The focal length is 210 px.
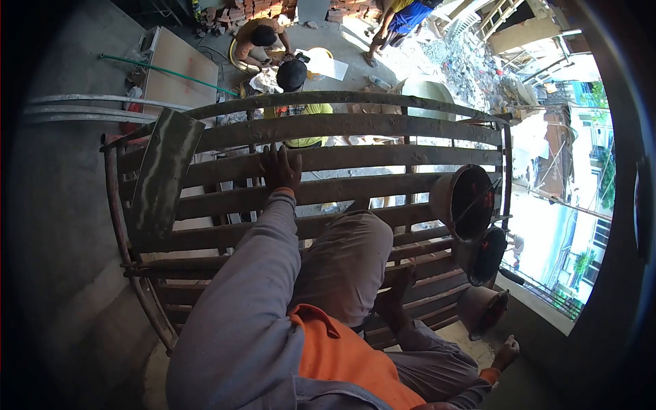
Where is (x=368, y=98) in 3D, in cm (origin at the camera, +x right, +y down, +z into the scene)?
(11.7, -34.3, 57.7)

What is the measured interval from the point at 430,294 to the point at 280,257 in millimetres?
746

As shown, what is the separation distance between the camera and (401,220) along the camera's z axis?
68.3cm

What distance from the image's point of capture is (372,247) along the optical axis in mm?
421

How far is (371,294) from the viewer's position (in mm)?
430

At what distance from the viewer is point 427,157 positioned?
2.094ft

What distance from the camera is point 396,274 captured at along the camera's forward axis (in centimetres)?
72.1

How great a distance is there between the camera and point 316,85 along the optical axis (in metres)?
2.147

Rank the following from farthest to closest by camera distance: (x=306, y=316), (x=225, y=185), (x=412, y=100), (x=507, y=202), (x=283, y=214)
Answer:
1. (x=225, y=185)
2. (x=507, y=202)
3. (x=412, y=100)
4. (x=283, y=214)
5. (x=306, y=316)

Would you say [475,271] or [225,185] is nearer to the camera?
[475,271]

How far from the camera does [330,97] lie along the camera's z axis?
55.2 cm

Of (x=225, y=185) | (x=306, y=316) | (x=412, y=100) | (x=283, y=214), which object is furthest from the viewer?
(x=225, y=185)

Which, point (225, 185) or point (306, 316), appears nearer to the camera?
point (306, 316)

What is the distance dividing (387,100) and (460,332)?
147.4 cm

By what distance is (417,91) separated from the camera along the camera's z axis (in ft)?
6.236

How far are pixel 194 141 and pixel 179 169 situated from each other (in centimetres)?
9.4

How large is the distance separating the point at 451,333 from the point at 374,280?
1.174 m

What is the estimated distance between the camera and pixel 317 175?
2237mm

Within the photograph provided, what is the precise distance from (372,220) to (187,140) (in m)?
0.547

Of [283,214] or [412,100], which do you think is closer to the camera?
[283,214]

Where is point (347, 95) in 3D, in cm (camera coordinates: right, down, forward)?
(4.9, -34.2, 55.8)

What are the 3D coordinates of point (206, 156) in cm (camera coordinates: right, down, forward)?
(-114.7, -48.9, 164.5)

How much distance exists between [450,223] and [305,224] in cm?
42.2
